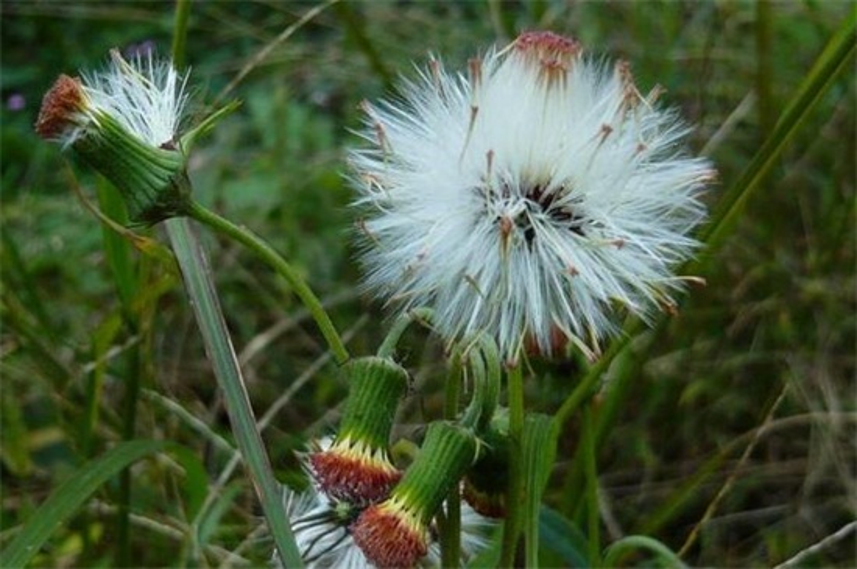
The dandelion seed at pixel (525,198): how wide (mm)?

24 millimeters

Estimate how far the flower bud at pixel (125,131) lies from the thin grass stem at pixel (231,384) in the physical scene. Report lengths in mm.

19 millimeters

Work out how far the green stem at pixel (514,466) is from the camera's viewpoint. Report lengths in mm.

195 millimeters

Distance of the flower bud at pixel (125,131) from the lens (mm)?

192 millimeters

